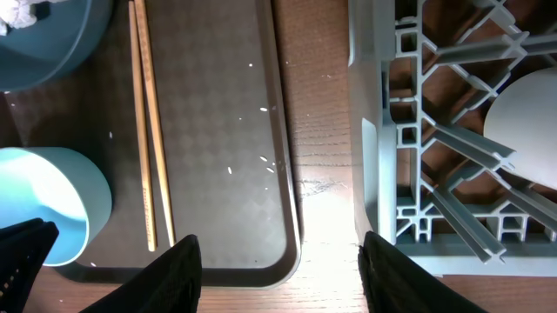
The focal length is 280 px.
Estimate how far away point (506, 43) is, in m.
0.181
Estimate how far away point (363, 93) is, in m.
0.163
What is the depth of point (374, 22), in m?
0.122
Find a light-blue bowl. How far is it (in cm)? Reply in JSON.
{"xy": [55, 190], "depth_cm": 30.3}
